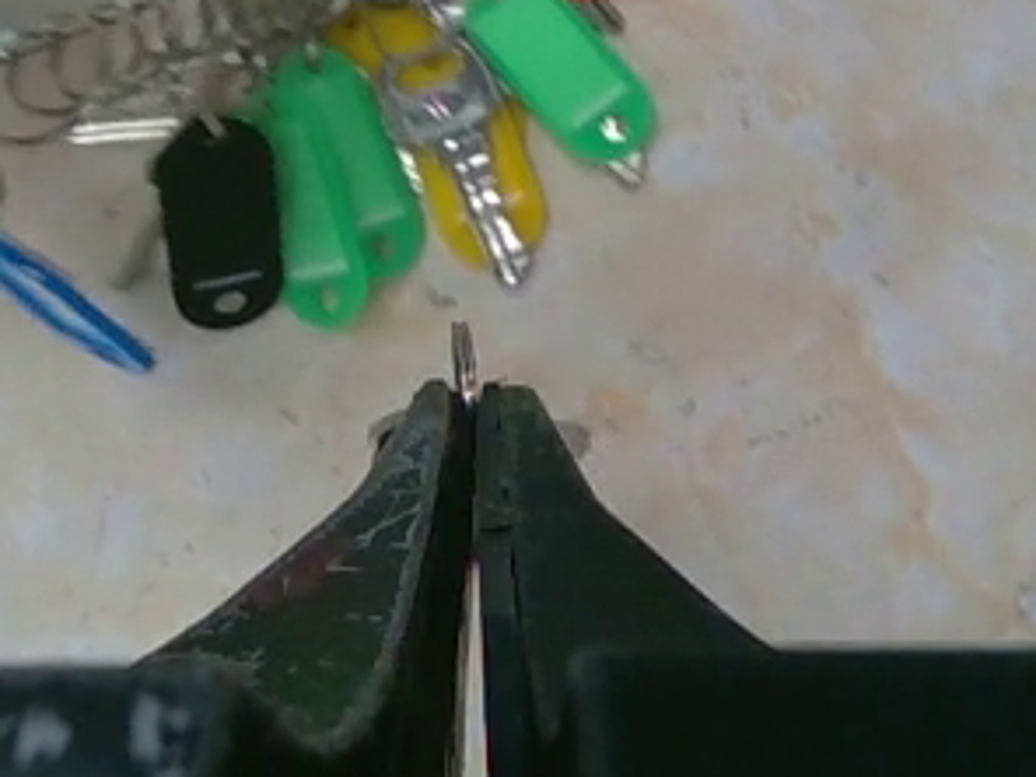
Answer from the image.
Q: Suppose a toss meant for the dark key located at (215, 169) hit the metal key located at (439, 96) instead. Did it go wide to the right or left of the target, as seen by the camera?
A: Right
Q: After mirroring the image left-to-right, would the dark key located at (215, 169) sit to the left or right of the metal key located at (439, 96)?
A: Right
